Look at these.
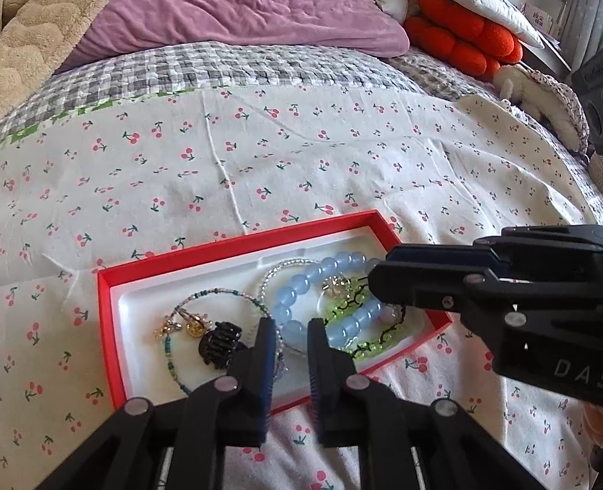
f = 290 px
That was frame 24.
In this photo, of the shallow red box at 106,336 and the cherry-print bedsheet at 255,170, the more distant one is the cherry-print bedsheet.
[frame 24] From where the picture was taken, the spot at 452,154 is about 33.7 centimetres away.
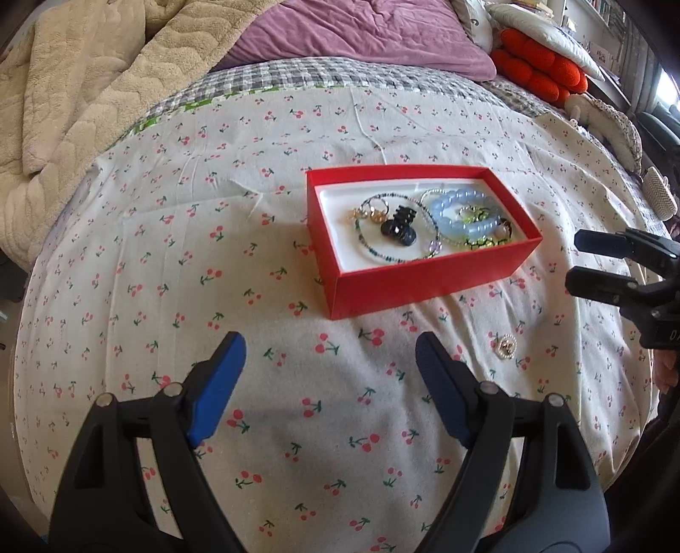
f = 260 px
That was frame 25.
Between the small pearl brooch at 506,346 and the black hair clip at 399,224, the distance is 13.3 centimetres.
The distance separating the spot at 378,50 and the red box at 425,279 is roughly 58.9 centimetres.
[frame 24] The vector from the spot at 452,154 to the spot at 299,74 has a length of 23.2 centimetres.
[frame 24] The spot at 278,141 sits 30.2 centimetres from the camera.
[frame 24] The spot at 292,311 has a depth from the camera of 15.1 centimetres.
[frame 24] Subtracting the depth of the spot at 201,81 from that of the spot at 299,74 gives 6.2 centimetres.
